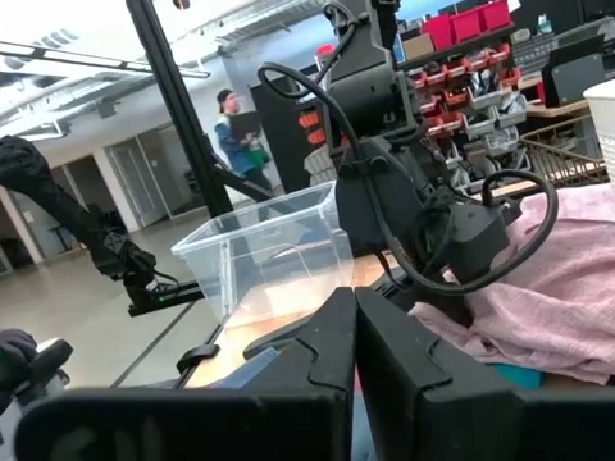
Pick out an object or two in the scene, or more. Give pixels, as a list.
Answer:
- person (235,154)

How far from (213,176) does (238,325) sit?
0.281 metres

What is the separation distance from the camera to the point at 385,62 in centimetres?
35.8

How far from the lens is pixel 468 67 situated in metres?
2.190

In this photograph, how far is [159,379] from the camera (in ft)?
8.367

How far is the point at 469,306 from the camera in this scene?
370 millimetres

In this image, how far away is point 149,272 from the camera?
889mm

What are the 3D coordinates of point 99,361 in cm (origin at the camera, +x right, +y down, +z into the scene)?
(-160.0, 100.9, 316.1)

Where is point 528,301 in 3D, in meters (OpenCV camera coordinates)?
(0.175, 0.056, 0.323)

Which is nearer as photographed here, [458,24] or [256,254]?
[256,254]

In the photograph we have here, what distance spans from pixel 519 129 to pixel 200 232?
86.78 inches

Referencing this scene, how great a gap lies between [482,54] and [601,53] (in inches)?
21.70

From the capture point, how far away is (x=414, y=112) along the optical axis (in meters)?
0.346

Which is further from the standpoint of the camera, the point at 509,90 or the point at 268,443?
the point at 509,90

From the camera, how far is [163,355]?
9.420ft

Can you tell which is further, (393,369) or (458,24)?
(458,24)

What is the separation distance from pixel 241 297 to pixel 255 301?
0.023 meters

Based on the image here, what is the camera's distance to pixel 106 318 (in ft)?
13.579
